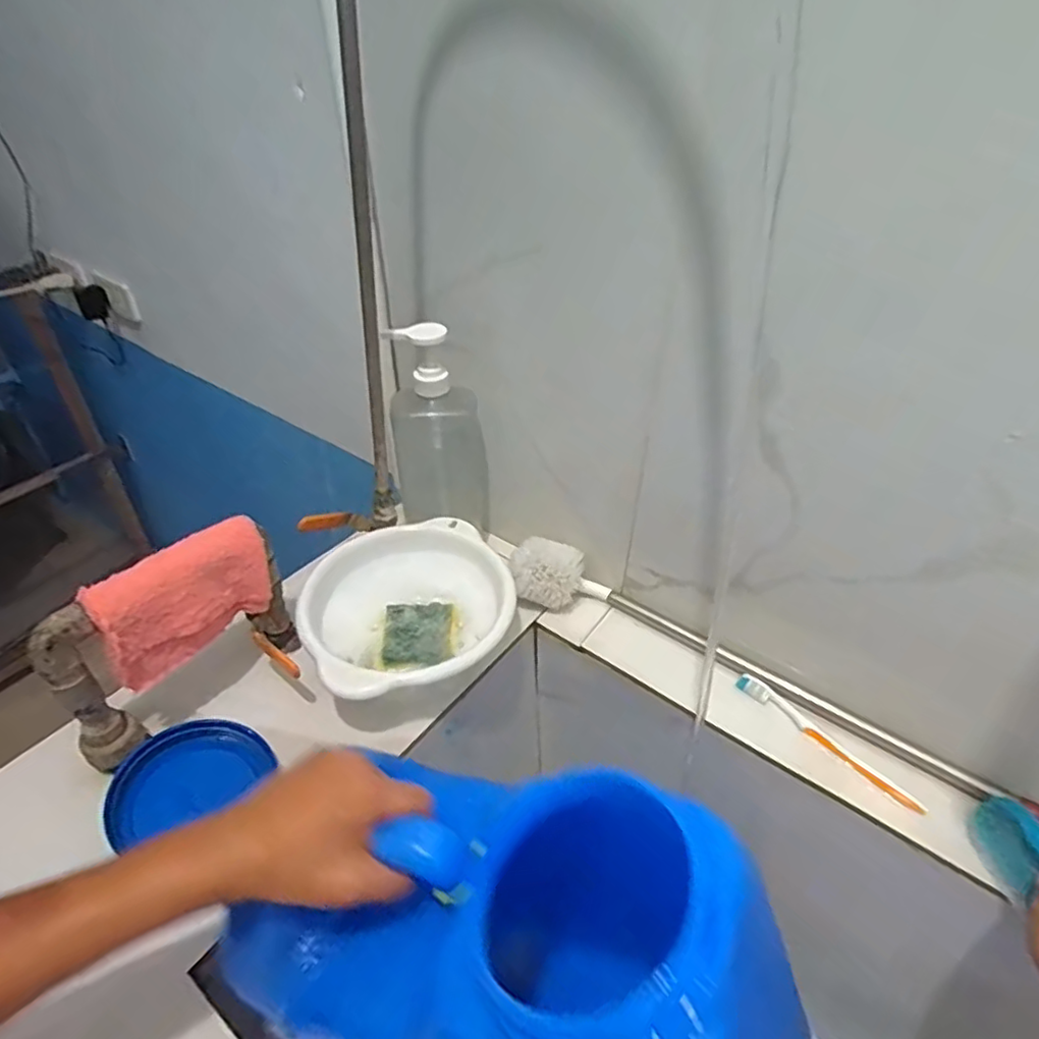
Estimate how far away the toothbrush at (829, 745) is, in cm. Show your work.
Edges: (738, 677), (926, 811)
Real span across the view ≈ 21.3 cm
Span in the image = √((926 − 738)² + (811 − 677)²) = 231 px
Focal length ≈ 630 px
Depth = focal length × real span ÷ span in the image = 630 × 21.3 ÷ 231 = 58.1 cm
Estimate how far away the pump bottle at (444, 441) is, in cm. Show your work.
Edges: (424, 321), (448, 518)
Real span across the view ≈ 21.3 cm
Span in the image = √((448 − 424)² + (518 − 321)²) = 198 px
Depth = focal length × real span ÷ span in the image = 630 × 21.3 ÷ 198 = 67.8 cm
